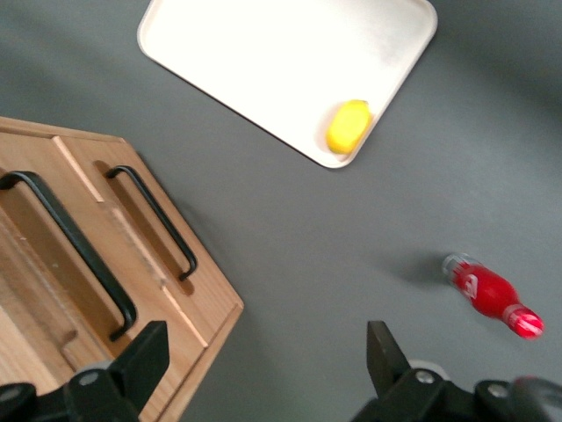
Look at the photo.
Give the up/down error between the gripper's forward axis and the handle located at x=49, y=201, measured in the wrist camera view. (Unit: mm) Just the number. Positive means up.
+45
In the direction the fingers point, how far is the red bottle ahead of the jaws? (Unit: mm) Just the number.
238
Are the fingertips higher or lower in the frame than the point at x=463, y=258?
lower
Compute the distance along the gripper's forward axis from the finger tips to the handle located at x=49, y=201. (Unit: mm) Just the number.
132
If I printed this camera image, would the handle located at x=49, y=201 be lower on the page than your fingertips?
no
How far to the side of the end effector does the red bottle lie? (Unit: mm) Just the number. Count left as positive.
-252
